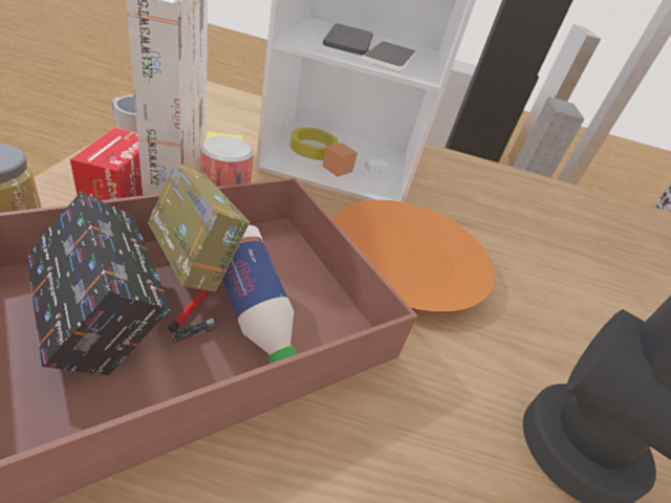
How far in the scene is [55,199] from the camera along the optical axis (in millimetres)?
630

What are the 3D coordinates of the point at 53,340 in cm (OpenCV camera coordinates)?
(-25.1, 7.9, 39.0)

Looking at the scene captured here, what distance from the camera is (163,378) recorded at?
1.458 feet

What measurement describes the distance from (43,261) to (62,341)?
11.8 cm

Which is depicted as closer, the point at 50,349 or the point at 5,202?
the point at 50,349

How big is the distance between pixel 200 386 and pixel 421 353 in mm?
264

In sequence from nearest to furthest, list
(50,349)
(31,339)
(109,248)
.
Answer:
(50,349) → (109,248) → (31,339)

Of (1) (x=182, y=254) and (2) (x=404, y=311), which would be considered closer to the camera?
(1) (x=182, y=254)

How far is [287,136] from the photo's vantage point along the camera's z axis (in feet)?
3.03

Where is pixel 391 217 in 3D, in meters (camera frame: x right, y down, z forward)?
(0.097, -0.059, 0.754)

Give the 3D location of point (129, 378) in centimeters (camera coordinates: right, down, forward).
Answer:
(-20.6, 12.8, 43.7)

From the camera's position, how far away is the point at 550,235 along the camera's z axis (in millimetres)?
839

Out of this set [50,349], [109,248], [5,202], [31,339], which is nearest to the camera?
[50,349]

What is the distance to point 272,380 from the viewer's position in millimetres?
409

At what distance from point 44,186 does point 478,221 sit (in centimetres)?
72.5

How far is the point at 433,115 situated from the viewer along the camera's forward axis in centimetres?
69.0

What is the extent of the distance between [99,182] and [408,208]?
0.48 metres

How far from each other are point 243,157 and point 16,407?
38.4 centimetres

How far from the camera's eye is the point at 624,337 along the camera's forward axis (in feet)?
1.25

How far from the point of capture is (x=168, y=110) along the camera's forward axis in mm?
548

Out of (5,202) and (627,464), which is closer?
(627,464)

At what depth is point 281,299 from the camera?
477mm

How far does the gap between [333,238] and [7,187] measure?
0.39 metres
